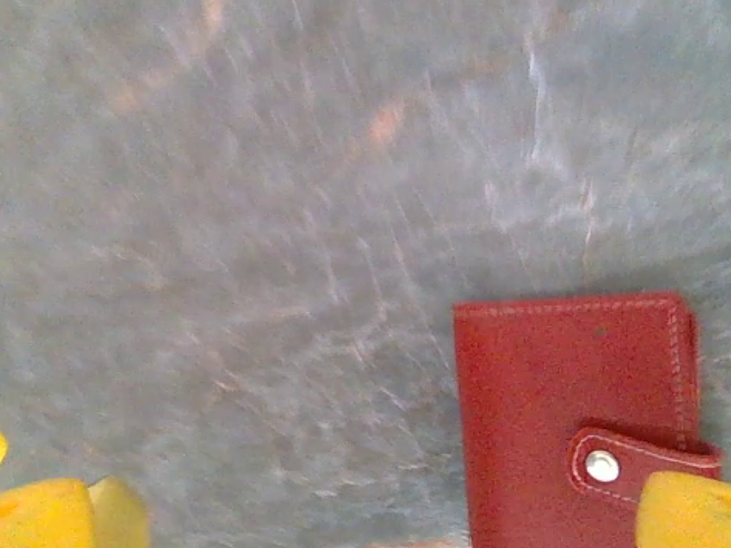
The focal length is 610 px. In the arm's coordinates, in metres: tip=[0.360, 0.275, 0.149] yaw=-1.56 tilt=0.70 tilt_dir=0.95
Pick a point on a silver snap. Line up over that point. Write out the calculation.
Silver snap: pixel (603, 465)
Going straight down, the gripper lands at: (575, 367)
Offset right in the picture ≈ 0.010 m
Offset up in the picture ≈ -0.029 m
Picture right, in the arm's axes = (cos(yaw), sin(yaw)) = (cos(-1.56), sin(-1.56)) = (0.011, -1.000)
Picture up, in the arm's axes = (-sin(yaw), cos(yaw)) = (1.000, 0.011)
Move = offset right × picture right + offset up × picture up = 0.010 × (0.011, -1.000) + (-0.029) × (1.000, 0.011) = (-0.029, -0.010) m
Target = tip + move = (0.360, 0.275) + (-0.029, -0.010) = (0.331, 0.265) m
Length of the move = √((-0.029)² + (-0.010)²) = 0.031 m
Lined up before moving (within 0.02 m)? 0.031 ≥ 0.02, so no
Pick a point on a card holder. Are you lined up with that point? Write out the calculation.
Card holder: pixel (571, 451)
Going straight down, the gripper lands at: (575, 367)
Offset right in the picture ≈ 0.000 m
Offset up in the picture ≈ -0.027 m
Picture right, in the arm's axes = (cos(yaw), sin(yaw)) = (cos(-1.56), sin(-1.56)) = (0.011, -1.000)
Picture up, in the arm's axes = (-sin(yaw), cos(yaw)) = (1.000, 0.011)
Move = offset right × picture right + offset up × picture up = 0.000 × (0.011, -1.000) + (-0.027) × (1.000, 0.011) = (-0.027, 0.000) m
Target = tip + move = (0.360, 0.275) + (-0.027, 0.000) = (0.333, 0.275) m
Length of the move = √((-0.027)² + 0.000²) = 0.027 m
Lined up (within 0.02 m)? 0.027 ≥ 0.02, so no
